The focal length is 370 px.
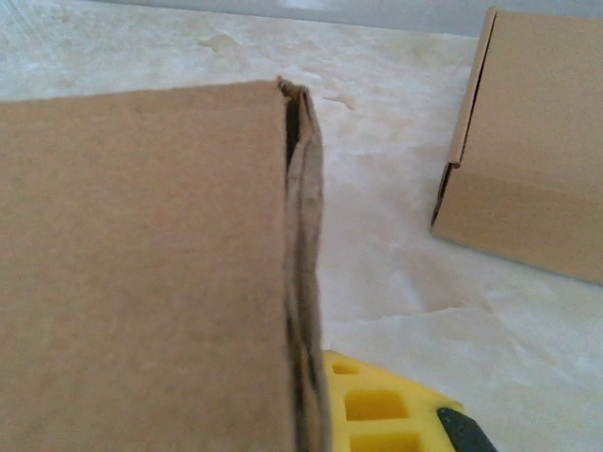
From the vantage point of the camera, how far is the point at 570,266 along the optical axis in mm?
180

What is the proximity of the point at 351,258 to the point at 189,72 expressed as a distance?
0.784ft

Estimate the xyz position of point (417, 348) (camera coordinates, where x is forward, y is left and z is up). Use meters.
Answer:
(0.173, -0.054, -0.056)

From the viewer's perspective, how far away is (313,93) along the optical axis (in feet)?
0.96

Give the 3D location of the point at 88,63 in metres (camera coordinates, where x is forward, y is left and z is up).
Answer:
(0.357, 0.208, 0.162)

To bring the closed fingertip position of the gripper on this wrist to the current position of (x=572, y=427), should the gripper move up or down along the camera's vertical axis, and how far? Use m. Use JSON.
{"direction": "down", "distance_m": 0.045}

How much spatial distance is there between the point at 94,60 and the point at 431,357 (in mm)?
394

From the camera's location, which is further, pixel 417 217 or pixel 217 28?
pixel 217 28

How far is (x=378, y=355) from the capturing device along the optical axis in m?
0.17

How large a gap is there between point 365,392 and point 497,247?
0.15 m

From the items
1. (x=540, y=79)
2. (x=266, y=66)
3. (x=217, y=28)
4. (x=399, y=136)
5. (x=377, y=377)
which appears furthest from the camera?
(x=217, y=28)

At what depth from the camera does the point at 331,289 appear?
0.639 ft

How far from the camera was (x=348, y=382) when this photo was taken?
0.240 ft

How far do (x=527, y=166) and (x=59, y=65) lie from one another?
41.5cm

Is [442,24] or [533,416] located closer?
[533,416]

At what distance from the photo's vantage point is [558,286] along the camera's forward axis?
0.601 feet

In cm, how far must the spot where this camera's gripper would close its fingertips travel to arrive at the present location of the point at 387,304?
10.3

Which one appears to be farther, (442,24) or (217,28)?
(217,28)

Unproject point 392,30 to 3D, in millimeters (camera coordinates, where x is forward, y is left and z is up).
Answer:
(336, -83, 182)

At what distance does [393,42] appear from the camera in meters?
0.33

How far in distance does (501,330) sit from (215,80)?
11.19 inches

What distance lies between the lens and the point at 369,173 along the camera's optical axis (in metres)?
0.24

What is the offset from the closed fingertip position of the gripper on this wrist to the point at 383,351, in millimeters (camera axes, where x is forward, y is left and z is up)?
(80, -38, -22)

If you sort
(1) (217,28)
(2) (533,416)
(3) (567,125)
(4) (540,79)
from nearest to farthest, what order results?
(2) (533,416) → (3) (567,125) → (4) (540,79) → (1) (217,28)

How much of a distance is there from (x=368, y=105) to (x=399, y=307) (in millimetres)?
161

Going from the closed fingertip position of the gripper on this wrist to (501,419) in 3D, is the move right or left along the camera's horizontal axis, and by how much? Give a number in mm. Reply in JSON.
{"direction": "right", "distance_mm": 83}

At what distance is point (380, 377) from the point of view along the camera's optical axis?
0.07 metres
